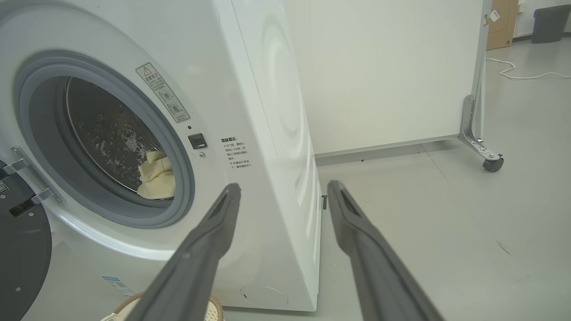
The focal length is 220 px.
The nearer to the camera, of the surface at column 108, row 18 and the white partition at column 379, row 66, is the surface at column 108, row 18.
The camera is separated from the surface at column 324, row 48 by 757 millimeters.
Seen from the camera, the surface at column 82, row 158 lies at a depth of 456 millimeters.
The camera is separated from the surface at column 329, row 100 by 849 millimeters.
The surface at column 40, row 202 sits 423 millimeters from the camera.
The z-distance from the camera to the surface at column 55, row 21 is 254 millimeters.
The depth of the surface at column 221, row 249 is 83 millimeters.
